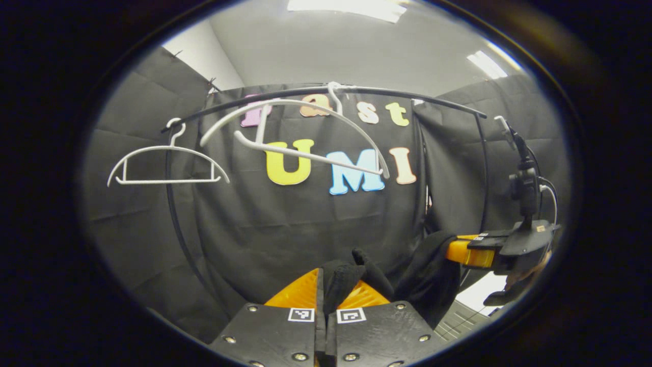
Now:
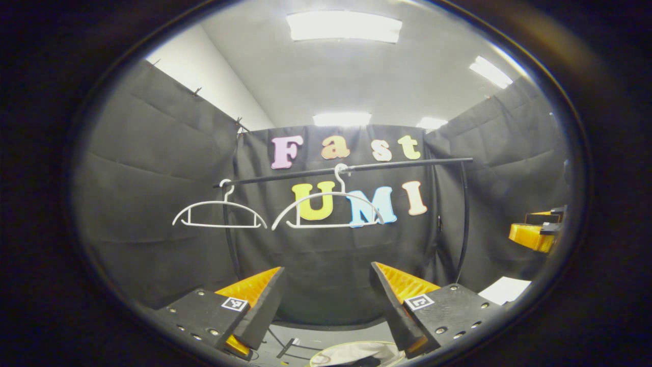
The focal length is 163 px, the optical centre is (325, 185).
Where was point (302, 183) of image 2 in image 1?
[275, 141]
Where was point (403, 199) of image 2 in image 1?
[390, 165]
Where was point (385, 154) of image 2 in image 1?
[372, 117]
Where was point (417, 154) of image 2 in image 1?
[406, 121]
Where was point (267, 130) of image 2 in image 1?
[241, 89]
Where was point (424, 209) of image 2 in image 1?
[413, 178]
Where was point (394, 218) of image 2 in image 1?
[381, 185]
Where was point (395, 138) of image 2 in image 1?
[383, 104]
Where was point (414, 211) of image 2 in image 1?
[403, 179]
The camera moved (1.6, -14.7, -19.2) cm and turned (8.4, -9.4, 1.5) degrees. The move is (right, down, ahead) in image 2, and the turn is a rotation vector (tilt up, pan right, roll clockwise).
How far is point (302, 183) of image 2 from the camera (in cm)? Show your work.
Match in image 1: (275, 141)
Lens distortion: too large to triangulate
Estimated depth ≈ 129.0 cm
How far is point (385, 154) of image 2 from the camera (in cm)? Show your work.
Match in image 1: (372, 117)
Lens distortion: too large to triangulate
Estimated depth ≈ 136.1 cm
